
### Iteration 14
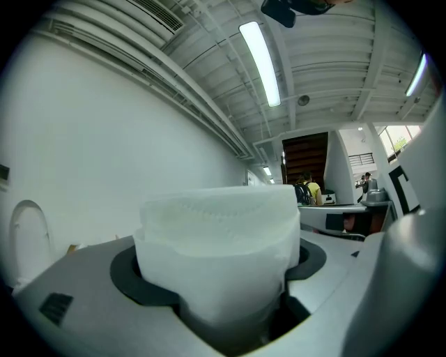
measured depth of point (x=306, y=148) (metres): 2.61
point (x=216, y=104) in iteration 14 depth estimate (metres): 1.85

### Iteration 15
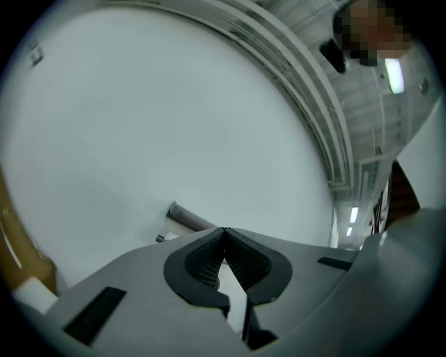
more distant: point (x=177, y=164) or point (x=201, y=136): point (x=201, y=136)
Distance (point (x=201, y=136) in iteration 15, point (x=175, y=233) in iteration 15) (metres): 0.34
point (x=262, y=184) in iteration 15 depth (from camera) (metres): 0.51
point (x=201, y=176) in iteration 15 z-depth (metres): 0.36
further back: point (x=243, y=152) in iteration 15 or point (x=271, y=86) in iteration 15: point (x=271, y=86) in iteration 15
